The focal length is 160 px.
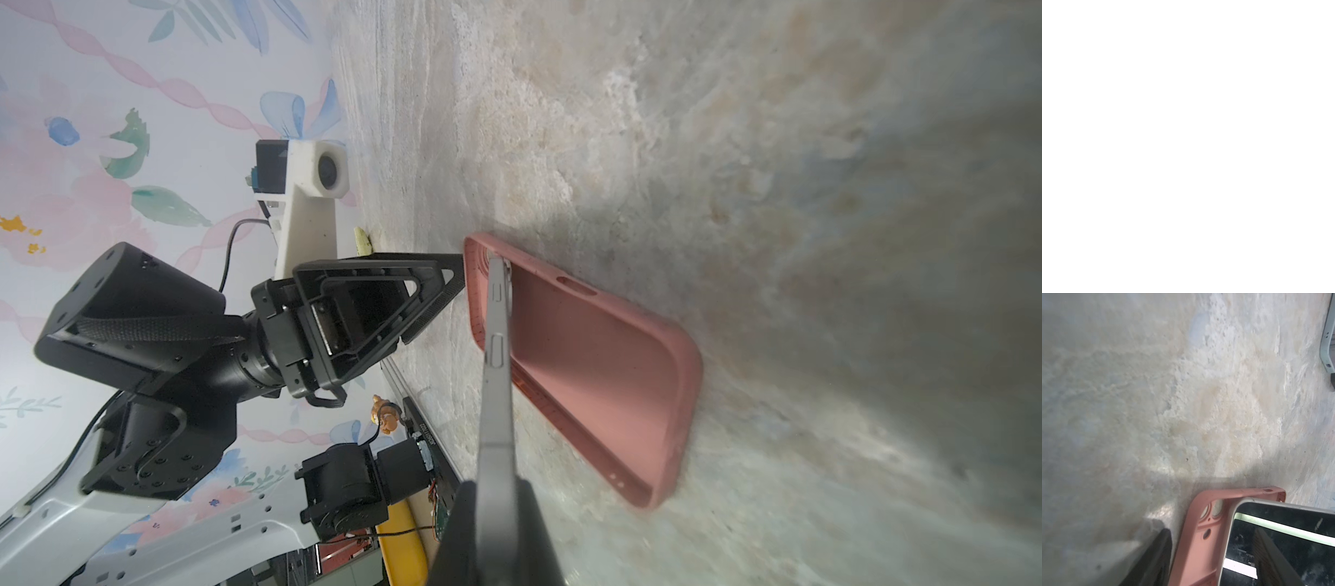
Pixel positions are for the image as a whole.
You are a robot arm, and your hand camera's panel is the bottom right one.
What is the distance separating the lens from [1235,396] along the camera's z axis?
11.4 centimetres

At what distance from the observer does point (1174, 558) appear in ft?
0.34

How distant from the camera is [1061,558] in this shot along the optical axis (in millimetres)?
71

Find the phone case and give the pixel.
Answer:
(1199, 546)

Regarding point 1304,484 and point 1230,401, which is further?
point 1304,484

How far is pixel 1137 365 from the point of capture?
7.4 cm

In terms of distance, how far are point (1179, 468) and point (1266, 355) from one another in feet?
0.36

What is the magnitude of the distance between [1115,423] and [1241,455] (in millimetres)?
96

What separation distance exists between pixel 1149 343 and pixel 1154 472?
0.184 feet

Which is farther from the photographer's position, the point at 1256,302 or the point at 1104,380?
the point at 1256,302

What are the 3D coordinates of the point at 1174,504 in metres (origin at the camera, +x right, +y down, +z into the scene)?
(-0.008, 0.036, 0.098)

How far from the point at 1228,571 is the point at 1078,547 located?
0.10 m

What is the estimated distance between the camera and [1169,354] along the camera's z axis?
0.08m

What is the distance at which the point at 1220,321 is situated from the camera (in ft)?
0.32

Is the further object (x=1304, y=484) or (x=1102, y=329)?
(x=1304, y=484)

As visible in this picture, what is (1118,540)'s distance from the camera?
0.08 meters

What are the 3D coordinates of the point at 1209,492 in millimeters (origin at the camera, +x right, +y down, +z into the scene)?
(14, 34, 108)

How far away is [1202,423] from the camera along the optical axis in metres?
0.10
